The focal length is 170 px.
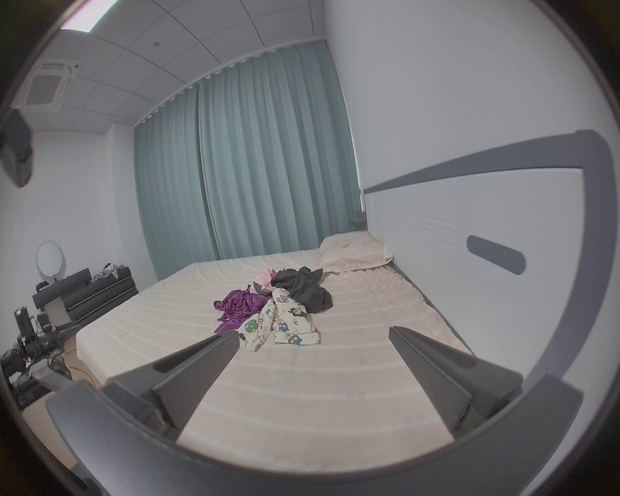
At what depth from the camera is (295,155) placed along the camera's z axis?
158.0 cm

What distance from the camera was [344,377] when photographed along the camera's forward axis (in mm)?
335

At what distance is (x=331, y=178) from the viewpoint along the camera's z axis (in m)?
1.656

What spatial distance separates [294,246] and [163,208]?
200.5cm

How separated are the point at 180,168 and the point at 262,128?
3.999 ft

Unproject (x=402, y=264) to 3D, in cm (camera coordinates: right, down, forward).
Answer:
(43.7, 7.5, 71.5)

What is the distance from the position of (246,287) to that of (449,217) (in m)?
0.985

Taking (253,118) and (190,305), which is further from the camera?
(253,118)

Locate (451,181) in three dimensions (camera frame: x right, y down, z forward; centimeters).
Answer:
(36.5, -17.0, 32.9)

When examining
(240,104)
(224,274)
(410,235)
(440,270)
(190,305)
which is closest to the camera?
(440,270)

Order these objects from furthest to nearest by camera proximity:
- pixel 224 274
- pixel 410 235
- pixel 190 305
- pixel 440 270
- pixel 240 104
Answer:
pixel 240 104 > pixel 224 274 > pixel 190 305 > pixel 410 235 > pixel 440 270

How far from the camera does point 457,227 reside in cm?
33.5

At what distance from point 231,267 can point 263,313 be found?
0.947 metres

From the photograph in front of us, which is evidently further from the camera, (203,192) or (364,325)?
(203,192)

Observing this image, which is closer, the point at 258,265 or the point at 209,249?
the point at 258,265

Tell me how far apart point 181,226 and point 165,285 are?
1.114 m

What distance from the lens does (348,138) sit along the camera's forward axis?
4.936ft

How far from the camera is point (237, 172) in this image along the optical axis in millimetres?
1676

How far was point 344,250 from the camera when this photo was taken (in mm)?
965

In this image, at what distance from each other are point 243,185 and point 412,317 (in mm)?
1868

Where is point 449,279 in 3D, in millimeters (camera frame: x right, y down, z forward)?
(398, 87, 383)

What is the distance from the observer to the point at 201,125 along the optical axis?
155.8 cm

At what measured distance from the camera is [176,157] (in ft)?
5.528
